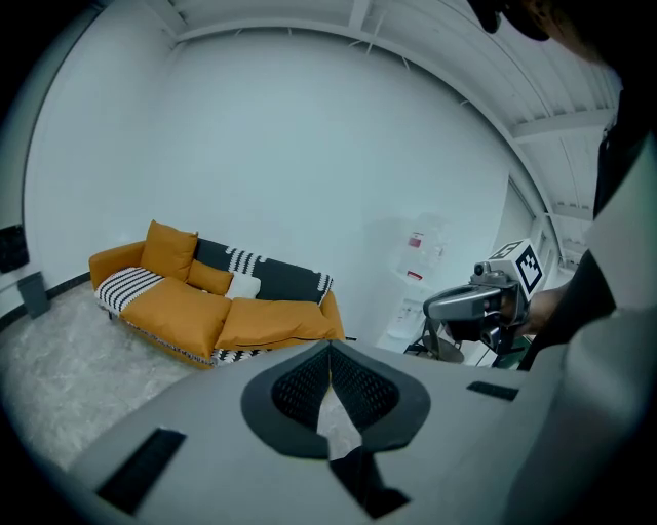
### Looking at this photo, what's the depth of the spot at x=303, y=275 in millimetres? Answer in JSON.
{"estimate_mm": 1124}

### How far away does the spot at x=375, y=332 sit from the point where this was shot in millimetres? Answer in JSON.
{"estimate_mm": 1122}

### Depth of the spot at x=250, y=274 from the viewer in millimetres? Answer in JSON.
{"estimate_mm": 1047}

